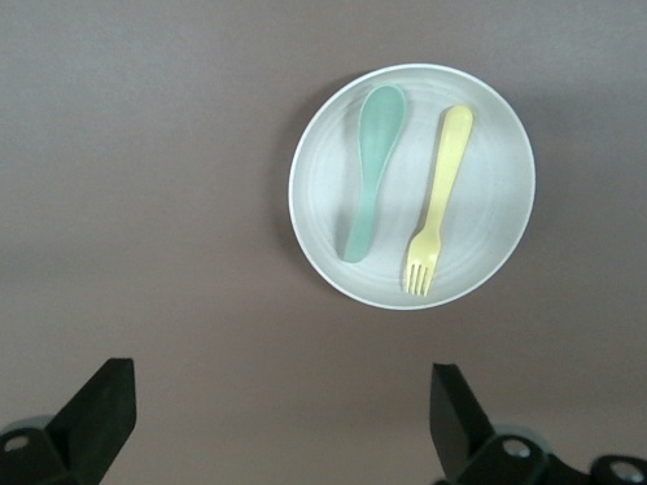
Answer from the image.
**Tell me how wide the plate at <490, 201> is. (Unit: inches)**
7.8 in

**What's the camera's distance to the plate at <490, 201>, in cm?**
42.6 cm

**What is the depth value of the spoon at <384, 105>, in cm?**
38.9 cm

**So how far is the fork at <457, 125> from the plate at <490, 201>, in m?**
0.074 m

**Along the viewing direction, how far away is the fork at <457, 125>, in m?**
0.405 m

